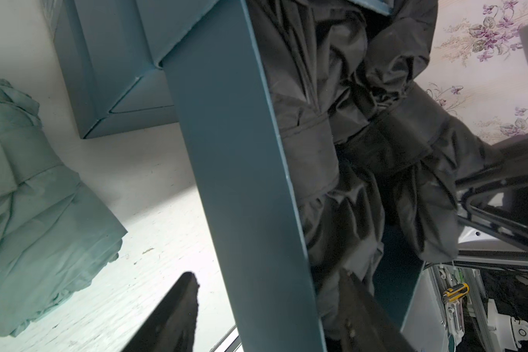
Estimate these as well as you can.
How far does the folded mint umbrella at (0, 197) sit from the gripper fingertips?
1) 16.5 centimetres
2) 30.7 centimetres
1
